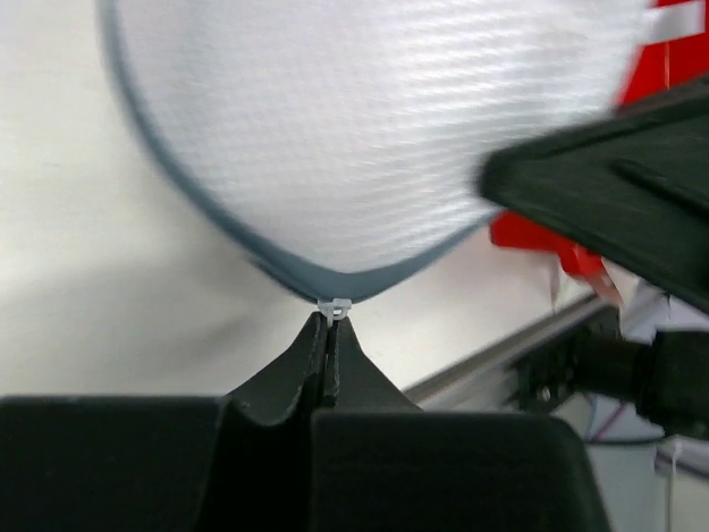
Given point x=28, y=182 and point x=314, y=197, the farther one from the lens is point x=28, y=182.
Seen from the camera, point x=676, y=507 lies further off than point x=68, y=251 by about 56.8 cm.
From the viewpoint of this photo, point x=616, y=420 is 54.4 cm away.
